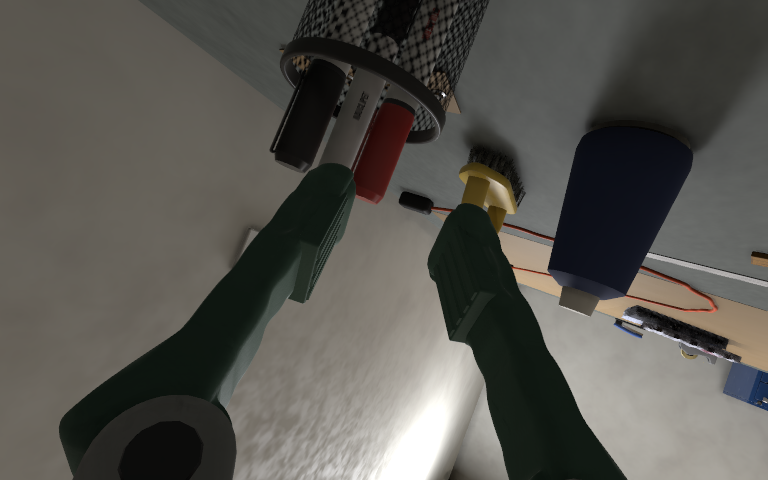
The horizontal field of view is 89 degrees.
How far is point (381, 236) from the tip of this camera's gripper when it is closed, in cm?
100.2

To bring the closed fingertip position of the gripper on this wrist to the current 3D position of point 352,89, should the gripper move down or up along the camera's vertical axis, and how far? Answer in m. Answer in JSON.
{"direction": "up", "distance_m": 0.073}

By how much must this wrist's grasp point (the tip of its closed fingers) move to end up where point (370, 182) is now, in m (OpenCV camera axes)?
(-0.010, -0.021, 0.049)

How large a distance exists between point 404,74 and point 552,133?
0.833 feet

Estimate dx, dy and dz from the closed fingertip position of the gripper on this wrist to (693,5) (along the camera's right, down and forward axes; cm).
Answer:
(14.1, -10.3, 4.7)

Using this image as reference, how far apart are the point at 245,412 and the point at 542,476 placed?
0.93 metres

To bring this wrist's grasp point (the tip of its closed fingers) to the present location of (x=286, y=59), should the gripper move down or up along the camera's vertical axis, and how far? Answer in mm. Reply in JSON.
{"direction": "up", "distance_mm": 72}

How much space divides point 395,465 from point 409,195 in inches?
63.29

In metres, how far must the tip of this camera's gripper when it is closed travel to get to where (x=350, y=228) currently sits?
0.86

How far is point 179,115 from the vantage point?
0.56 meters

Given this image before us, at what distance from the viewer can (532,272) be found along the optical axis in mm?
1437

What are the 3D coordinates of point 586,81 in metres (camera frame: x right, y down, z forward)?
(0.138, -0.108, 0.267)

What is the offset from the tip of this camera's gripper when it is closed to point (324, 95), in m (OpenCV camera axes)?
(-0.030, -0.059, 0.040)

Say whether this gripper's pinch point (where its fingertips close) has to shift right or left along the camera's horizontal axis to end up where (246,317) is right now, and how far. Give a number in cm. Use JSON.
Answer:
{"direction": "left", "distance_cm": 3.0}

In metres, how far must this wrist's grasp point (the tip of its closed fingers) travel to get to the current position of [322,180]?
0.03

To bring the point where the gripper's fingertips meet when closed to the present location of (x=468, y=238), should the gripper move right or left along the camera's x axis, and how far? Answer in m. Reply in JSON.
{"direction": "right", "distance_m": 0.022}

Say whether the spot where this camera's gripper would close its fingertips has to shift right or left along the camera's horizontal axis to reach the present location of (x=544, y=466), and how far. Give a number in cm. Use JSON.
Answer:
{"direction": "right", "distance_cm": 2.6}

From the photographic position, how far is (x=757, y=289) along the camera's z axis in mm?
590

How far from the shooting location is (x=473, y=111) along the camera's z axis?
0.38 meters

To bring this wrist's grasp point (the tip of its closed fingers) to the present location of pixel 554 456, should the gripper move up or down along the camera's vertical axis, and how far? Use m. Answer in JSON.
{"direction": "down", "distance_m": 0.046}
